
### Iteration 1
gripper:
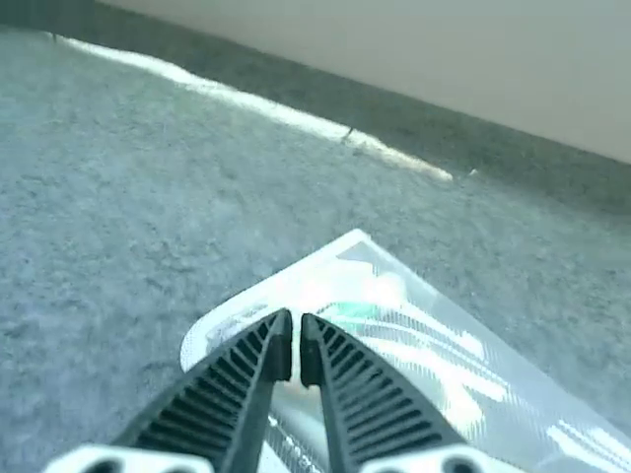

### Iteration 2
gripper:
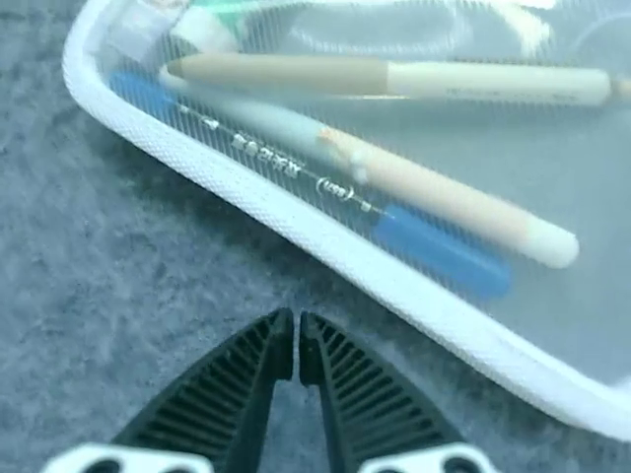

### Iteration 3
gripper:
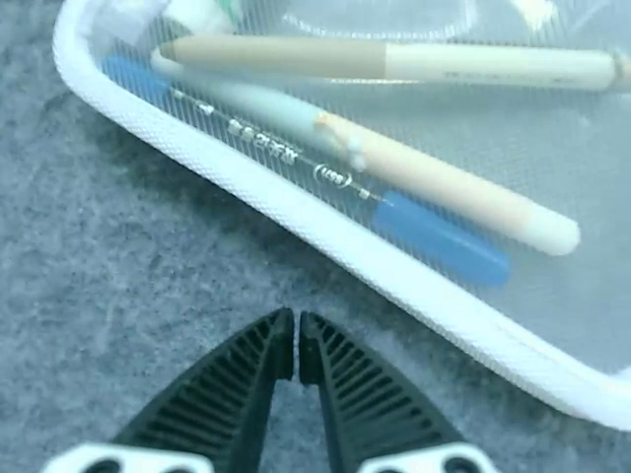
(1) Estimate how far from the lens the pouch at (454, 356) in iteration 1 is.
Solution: Depth: 23.0 cm.
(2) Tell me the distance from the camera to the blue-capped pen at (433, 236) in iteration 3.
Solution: About 13.9 cm.
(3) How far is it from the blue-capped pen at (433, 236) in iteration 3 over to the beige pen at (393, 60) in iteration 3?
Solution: The distance is about 6.0 cm.
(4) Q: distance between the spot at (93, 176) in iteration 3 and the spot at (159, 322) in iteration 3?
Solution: My estimate is 5.5 cm.
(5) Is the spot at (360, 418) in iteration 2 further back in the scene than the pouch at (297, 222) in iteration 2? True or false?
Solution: False
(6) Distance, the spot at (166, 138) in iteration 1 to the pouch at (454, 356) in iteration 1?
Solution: Looks like 25.7 cm.
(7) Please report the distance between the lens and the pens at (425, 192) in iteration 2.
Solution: About 14.7 cm.
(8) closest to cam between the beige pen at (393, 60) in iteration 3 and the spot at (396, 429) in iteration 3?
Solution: The spot at (396, 429) in iteration 3 sits closer.
